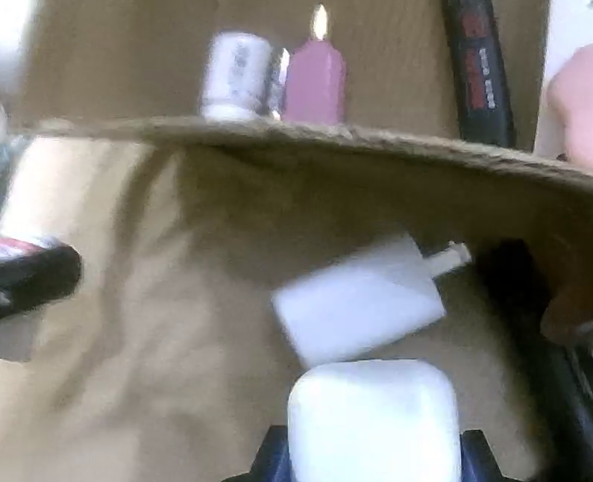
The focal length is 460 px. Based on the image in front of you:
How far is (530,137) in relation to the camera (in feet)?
0.48

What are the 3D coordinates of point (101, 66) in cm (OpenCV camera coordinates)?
(-8.2, -7.4, 16.9)

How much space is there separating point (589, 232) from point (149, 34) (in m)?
0.19

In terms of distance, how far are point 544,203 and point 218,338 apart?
130 mm

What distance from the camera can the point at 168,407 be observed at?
174mm

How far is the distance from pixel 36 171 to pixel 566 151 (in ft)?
1.11

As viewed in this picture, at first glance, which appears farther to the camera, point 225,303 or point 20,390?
point 20,390

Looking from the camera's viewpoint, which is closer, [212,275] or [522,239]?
[522,239]

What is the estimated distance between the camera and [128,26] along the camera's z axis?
0.574ft

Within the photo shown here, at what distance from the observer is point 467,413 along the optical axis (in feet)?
0.41

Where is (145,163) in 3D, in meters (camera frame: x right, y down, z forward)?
(-0.081, -0.043, 0.234)

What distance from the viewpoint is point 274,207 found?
18.5 centimetres

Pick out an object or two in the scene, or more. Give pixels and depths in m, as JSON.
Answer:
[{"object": "white earbud case", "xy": [374, 465], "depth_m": 0.096}]

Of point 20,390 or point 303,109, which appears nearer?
point 303,109

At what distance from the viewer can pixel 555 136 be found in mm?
128

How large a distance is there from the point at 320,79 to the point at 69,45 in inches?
4.07

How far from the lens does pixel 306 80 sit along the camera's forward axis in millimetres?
187

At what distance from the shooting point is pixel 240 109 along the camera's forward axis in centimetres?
19.0
